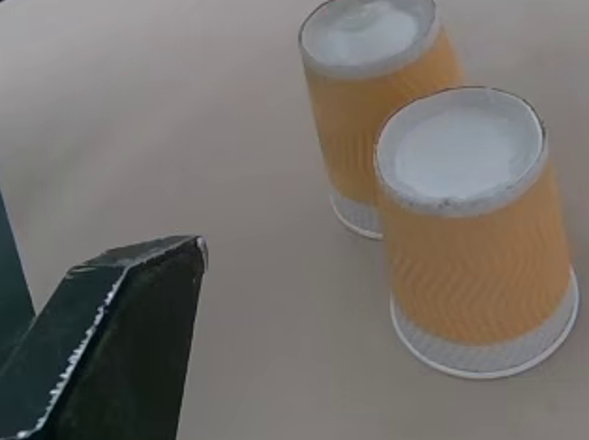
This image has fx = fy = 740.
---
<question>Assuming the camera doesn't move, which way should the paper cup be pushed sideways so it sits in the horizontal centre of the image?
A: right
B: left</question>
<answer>B</answer>
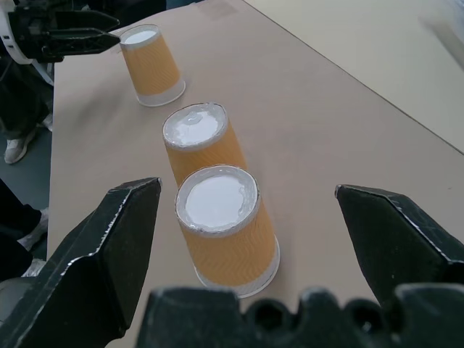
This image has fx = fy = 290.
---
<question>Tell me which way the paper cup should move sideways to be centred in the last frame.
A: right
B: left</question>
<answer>A</answer>
